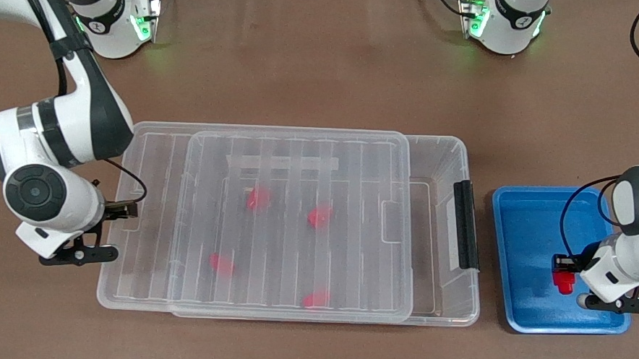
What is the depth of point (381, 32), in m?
1.32
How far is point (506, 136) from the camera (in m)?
1.20
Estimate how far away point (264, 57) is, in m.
1.29
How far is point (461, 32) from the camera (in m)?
1.32
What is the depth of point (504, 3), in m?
1.15
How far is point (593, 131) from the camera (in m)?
1.20
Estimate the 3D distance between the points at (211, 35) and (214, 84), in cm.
16.0
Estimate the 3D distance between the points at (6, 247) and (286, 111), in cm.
76.4
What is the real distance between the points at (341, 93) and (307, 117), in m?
0.11
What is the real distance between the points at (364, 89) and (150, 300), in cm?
76.6
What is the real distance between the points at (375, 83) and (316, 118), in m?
0.19
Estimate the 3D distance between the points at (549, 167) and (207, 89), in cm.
91.1
